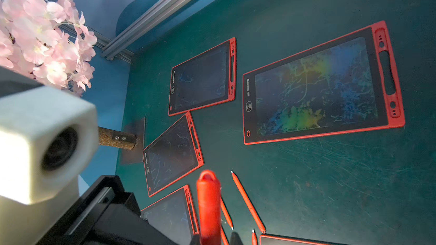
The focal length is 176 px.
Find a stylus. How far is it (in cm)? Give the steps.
Position in the image: (208, 216)
Edges: (199, 225), (220, 224)
Size in pixels = √((220 − 199)² + (225 − 224)²) = 21 px
Actual size ≈ 1.0 cm
Distance from the camera = focal length × actual size ÷ size in pixels = 176 × 1.0 ÷ 21 = 8.4 cm
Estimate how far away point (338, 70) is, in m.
0.275
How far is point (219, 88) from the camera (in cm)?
41.5
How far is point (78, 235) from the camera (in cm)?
9.4
